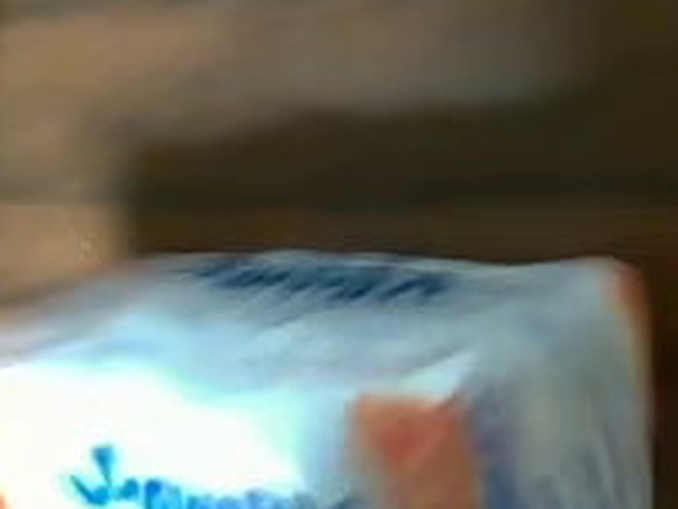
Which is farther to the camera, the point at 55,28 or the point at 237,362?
the point at 55,28

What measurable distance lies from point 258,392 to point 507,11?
35 mm

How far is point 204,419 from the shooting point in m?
0.077

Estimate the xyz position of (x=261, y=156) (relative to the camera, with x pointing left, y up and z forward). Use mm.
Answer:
(6, 8, 98)

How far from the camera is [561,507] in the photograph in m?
0.074

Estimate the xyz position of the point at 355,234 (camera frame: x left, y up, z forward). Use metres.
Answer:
(-0.002, 0.002, 0.095)

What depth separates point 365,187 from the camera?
9.4 centimetres

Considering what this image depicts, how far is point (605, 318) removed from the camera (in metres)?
0.079

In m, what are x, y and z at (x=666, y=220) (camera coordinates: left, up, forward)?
(-0.025, 0.003, 0.082)

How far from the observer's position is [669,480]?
3.43 inches

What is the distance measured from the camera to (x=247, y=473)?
0.249 feet

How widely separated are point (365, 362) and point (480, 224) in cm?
2.1

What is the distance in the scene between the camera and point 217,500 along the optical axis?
78mm

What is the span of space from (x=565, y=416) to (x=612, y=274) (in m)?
0.014

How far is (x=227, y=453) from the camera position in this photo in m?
0.076

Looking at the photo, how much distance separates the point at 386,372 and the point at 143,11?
0.146 ft

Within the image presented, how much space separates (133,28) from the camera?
101mm

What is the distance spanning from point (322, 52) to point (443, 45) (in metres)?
0.011

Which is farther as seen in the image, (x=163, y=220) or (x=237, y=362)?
(x=163, y=220)
